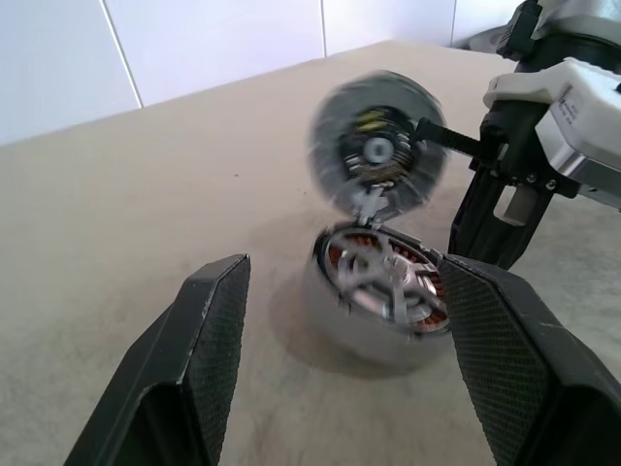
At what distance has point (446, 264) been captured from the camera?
101 mm

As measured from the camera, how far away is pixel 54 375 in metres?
0.204

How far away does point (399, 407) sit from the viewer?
17.4 centimetres

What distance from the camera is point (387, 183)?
0.212 metres

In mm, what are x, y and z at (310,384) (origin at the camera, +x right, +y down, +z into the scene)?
(0, 74, 186)

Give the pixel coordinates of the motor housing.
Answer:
(364, 325)

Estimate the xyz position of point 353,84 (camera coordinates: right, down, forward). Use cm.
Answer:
(2.1, -7.3, 18.4)

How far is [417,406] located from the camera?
0.174 meters

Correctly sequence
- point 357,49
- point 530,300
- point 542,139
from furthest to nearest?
point 357,49 → point 542,139 → point 530,300

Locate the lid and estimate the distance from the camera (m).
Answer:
[378,146], 0.201 m

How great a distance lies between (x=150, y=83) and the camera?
1.939ft

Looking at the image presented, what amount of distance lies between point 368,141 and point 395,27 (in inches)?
30.04

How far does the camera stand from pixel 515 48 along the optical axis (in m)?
0.195

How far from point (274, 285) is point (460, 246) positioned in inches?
4.47

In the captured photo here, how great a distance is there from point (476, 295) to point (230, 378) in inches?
2.21

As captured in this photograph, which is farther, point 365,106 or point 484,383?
point 365,106

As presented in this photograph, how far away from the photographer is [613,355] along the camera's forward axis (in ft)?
0.623

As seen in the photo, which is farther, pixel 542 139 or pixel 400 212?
pixel 400 212

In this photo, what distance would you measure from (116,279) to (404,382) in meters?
0.201
